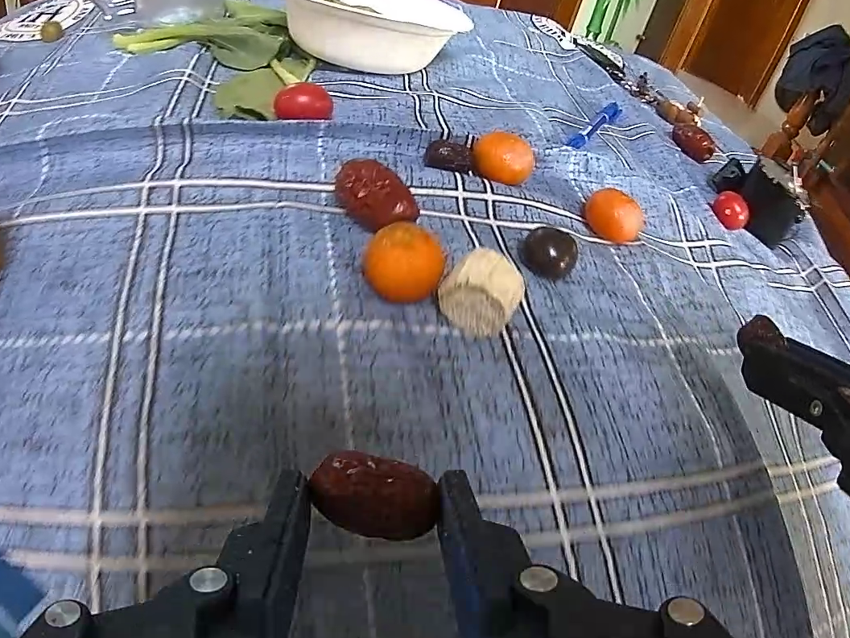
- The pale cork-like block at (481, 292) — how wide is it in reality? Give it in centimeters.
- I'd put it at 2.8 cm.
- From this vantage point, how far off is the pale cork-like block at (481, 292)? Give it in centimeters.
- That's 17.7 cm.
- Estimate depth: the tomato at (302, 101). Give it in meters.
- Approximately 0.245 m.
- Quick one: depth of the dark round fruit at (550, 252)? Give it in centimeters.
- About 21.5 cm.
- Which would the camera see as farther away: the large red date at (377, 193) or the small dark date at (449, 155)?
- the small dark date
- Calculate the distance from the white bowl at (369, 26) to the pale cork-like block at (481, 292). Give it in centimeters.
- About 21.3 cm apart.
